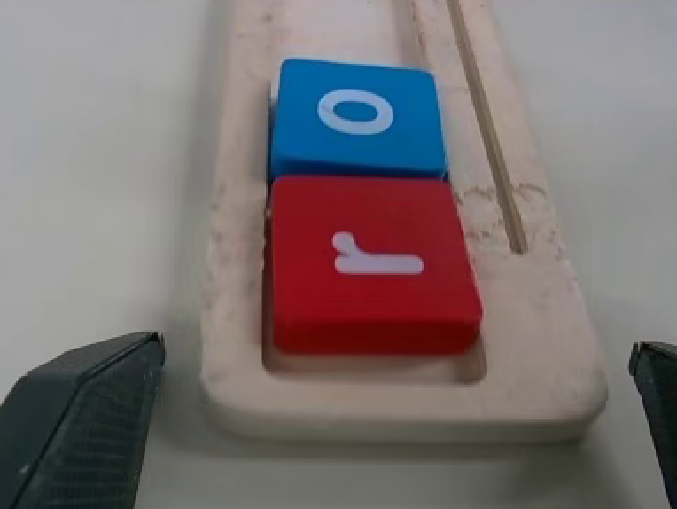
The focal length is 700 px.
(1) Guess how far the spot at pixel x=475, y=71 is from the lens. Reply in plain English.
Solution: Around 15.6 cm.
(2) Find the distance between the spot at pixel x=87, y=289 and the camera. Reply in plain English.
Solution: The camera is 11.9 cm from the spot at pixel x=87, y=289.
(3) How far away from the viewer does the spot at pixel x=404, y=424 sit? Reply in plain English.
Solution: Maybe 9.6 cm.
